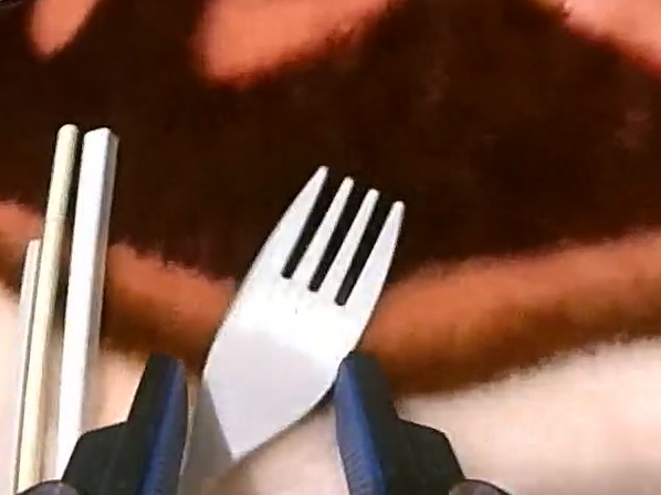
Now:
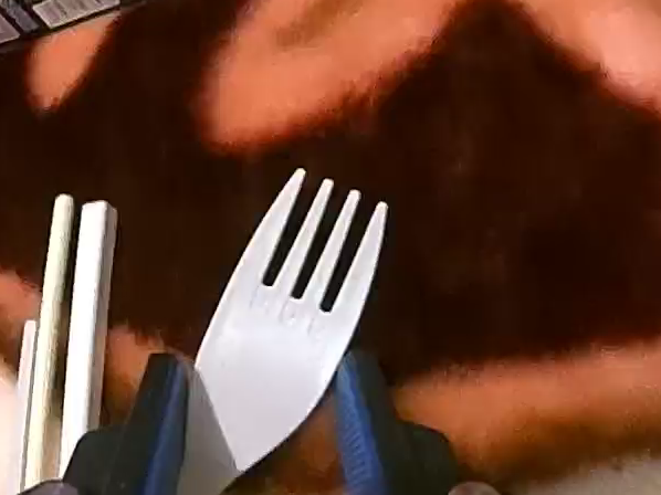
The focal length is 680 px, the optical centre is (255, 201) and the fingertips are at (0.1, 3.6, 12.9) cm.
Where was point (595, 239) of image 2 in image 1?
[559, 152]
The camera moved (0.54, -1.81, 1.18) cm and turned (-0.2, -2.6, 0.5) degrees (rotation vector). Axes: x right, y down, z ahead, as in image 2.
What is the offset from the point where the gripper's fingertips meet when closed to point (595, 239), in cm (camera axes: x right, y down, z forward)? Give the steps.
Match in image 1: (559, 152)
Lens distortion: too large to triangulate
Depth ≈ 11.3 cm
Right of the camera ≈ 6.2 cm
Down from the camera ≈ 0.7 cm
From the fingertips = (right, down, depth) - fingertips = (6.2, 0.7, 11.3) - (0.1, 3.6, 12.9) = (6.1, -2.9, -1.6) cm
If I closed now, would that point be between the fingertips? no
